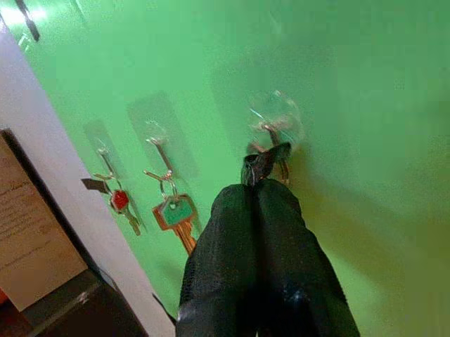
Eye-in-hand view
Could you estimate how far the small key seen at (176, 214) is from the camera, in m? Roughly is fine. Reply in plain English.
It's about 0.18 m away.
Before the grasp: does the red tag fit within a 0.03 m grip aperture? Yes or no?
yes
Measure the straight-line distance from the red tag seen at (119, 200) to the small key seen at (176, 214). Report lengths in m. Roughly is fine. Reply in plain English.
Straight line: 0.09 m.
